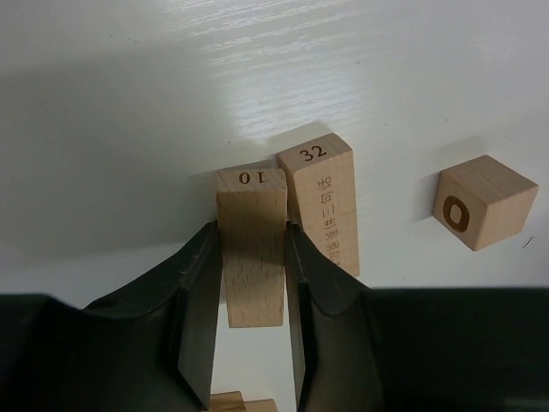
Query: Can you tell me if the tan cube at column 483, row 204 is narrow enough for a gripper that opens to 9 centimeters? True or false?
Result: True
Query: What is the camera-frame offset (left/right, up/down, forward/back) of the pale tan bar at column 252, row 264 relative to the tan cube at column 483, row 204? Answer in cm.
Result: Left by 10.0 centimeters, down by 2.2 centimeters, back by 1.9 centimeters
